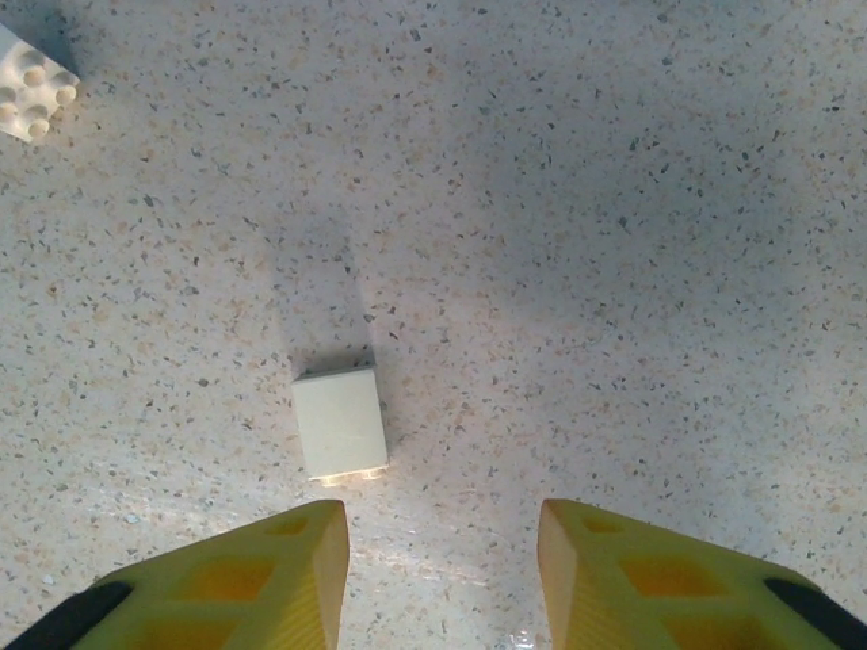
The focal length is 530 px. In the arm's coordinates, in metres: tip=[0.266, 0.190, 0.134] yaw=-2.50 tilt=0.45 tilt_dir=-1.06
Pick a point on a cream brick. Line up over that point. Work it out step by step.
Cream brick: pixel (339, 424)
Spot straight below the gripper: (423, 413)
Error right in the image ≈ -0.032 m
Error up in the image ≈ -0.001 m
Image right, in the arm's axes = (cos(yaw), sin(yaw)) = (cos(-2.50), sin(-2.50)) = (-0.801, -0.598)
Image up, in the arm's axes = (-sin(yaw), cos(yaw)) = (0.598, -0.801)
Move = error right × image right + error up × image up = -0.032 × (-0.801, -0.598) + (-0.001) × (0.598, -0.801) = (0.025, 0.020) m
Goal = tip + move = (0.266, 0.190) + (0.025, 0.020) = (0.291, 0.210) m
Length of the move = √(0.025² + 0.020²) = 0.032 m
Already lined up (within 0.02 m)? 0.032 ≥ 0.02, so no
